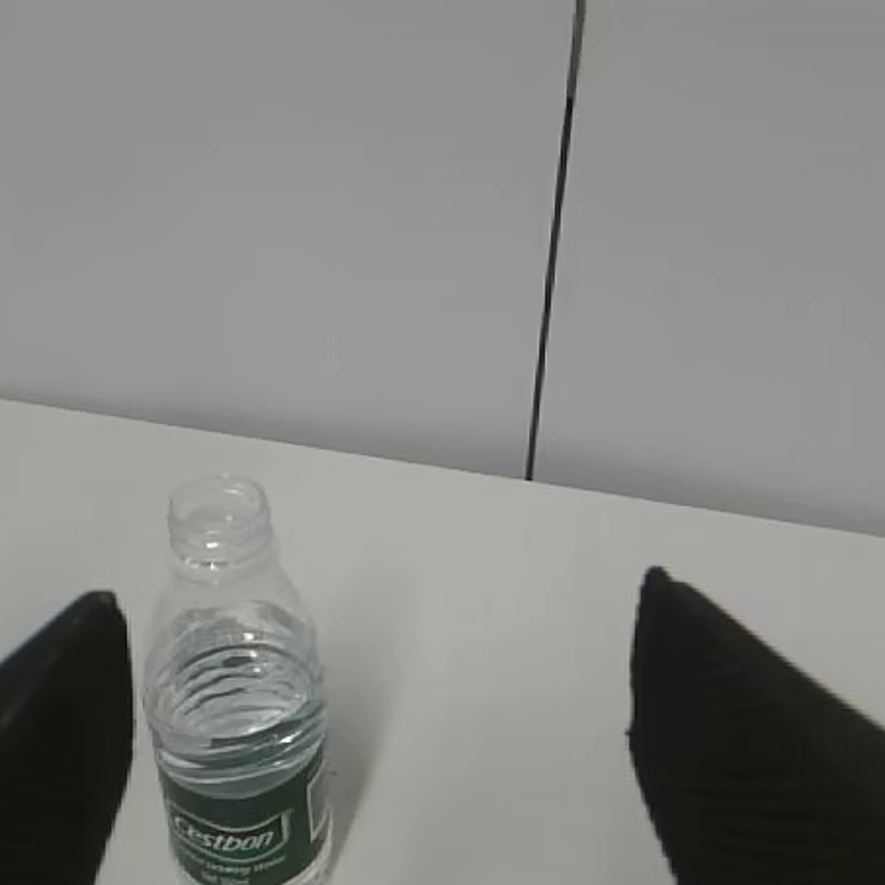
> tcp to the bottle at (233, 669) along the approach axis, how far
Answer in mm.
Approx. 142 mm
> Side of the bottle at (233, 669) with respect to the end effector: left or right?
Left
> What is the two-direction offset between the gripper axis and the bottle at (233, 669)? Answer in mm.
Left: 44 mm, down: 116 mm
